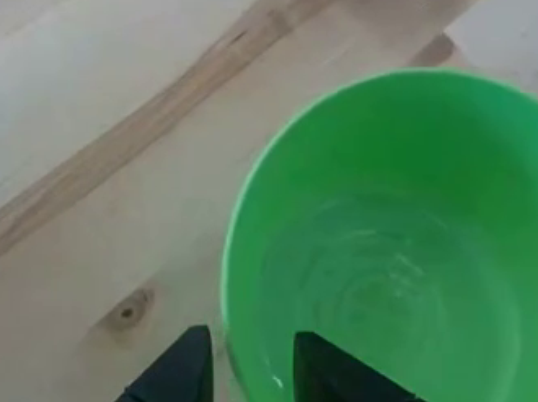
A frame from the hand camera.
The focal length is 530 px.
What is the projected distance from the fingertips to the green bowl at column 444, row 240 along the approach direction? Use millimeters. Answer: About 64mm along the axis.
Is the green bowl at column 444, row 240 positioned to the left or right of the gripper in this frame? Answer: Right for the green bowl at column 444, row 240.
